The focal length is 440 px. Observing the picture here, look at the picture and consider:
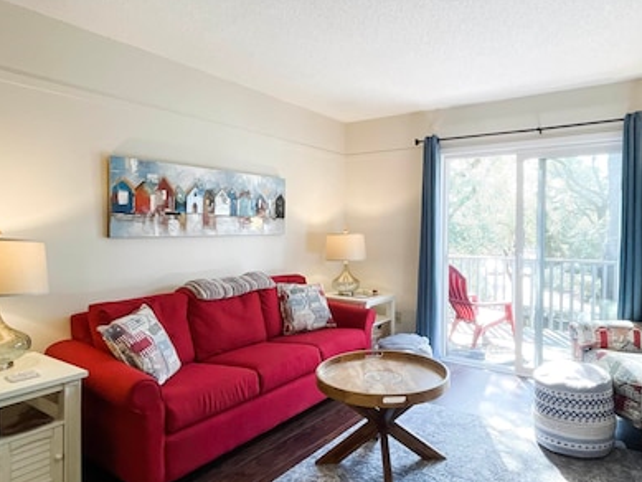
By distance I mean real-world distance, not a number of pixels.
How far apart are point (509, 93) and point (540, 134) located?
451 mm

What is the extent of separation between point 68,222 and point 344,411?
2.14m

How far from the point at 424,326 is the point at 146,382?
8.88 feet

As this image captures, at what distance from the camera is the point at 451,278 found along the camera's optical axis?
423cm

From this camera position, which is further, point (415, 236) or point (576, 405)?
point (415, 236)

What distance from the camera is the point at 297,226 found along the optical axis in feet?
14.2

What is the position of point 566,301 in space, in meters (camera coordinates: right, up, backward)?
(2.20, -0.53, -3.61)

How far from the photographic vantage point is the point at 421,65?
310 centimetres

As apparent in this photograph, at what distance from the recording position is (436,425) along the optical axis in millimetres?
2815

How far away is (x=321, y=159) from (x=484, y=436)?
299cm

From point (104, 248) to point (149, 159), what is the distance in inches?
25.7

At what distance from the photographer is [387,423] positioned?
7.65ft

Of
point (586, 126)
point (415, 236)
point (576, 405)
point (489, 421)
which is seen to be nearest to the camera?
point (576, 405)

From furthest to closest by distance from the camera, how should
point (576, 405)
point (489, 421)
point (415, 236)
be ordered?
point (415, 236), point (489, 421), point (576, 405)

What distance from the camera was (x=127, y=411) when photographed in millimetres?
2209

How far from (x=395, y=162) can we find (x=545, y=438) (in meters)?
2.91

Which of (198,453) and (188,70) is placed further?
(188,70)

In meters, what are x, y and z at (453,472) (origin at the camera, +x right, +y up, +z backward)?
(0.72, -1.24, -2.26)

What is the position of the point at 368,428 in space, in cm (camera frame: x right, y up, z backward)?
(29, -106, -245)

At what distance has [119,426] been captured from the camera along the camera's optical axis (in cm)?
226

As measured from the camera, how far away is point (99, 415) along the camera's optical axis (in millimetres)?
2388

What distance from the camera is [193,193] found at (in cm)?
339

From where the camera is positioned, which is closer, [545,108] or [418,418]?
[418,418]
